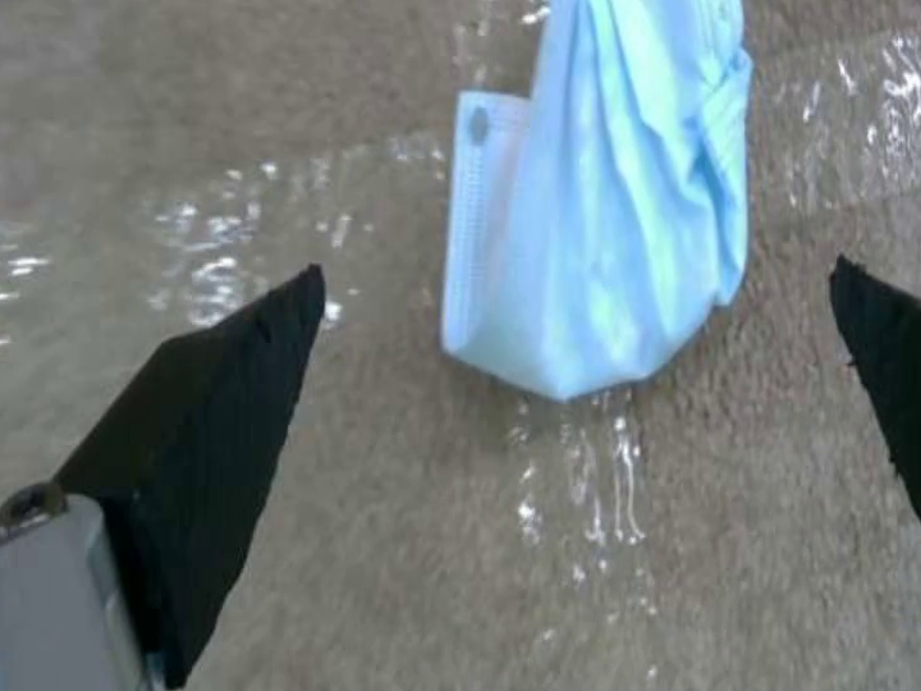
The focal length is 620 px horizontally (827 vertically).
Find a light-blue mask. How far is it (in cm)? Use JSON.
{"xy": [606, 204], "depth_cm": 19.0}
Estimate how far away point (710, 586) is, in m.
0.22
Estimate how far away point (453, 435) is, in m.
0.21
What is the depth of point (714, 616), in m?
0.22
